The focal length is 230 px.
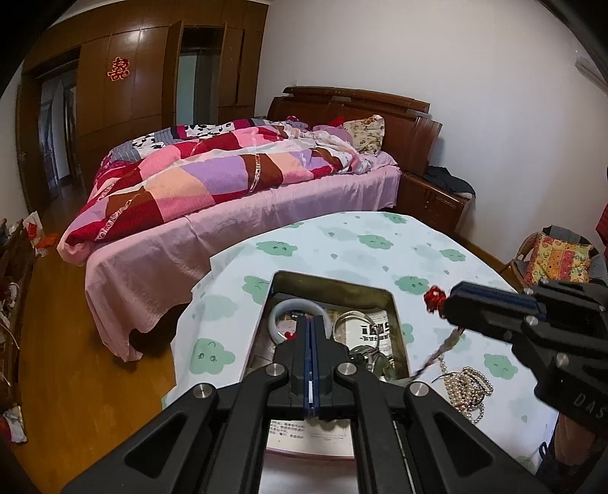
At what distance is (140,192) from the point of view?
650mm

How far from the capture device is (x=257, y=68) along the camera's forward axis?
2549 millimetres

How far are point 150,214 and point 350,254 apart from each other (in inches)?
25.41

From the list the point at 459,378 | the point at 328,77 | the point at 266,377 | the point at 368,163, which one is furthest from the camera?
the point at 328,77

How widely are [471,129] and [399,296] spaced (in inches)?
72.32

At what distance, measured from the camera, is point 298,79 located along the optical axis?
223.1cm

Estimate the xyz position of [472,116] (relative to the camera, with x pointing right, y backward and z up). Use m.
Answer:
(1.288, -1.208, 1.130)

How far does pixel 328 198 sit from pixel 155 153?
34.56 inches

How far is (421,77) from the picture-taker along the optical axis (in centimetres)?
132.3

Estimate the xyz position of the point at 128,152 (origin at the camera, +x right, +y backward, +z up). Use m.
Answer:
(-1.175, -1.078, 0.719)

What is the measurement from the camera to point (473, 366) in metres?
0.232

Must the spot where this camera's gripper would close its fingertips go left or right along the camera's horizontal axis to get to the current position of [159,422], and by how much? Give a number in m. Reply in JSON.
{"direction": "left", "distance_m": 0.044}

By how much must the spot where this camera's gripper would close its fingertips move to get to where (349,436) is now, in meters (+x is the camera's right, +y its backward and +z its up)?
(0.038, -0.035, -0.122)

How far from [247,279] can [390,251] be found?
260 millimetres

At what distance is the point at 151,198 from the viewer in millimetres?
640

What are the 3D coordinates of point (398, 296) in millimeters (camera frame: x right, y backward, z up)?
(139, -332, -52)

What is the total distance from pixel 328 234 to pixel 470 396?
0.355 meters

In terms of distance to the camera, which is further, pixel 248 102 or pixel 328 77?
pixel 248 102

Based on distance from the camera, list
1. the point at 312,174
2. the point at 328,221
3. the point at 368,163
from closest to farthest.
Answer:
the point at 328,221 → the point at 312,174 → the point at 368,163

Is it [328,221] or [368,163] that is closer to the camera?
[328,221]

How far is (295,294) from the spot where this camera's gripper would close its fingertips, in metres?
0.167

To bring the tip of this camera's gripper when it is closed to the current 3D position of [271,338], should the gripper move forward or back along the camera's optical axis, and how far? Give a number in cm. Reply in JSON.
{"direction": "forward", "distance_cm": 11.5}

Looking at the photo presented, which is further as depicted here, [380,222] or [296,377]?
[380,222]

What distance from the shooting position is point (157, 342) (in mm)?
811

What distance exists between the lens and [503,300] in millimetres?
82

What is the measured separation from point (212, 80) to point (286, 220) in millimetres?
2916

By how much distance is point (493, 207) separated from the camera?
1.385 m
